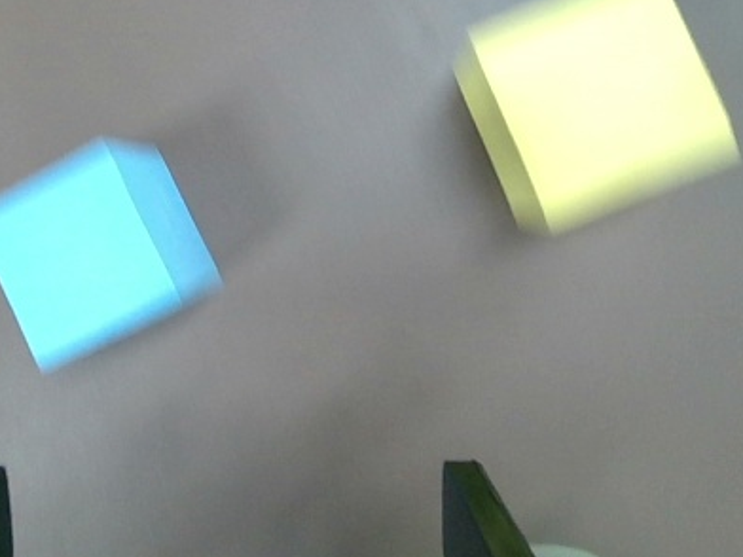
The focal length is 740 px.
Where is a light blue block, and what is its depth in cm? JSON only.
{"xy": [91, 243], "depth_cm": 25.9}
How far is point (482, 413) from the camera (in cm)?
29.5
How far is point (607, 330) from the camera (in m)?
0.288
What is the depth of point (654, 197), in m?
0.284
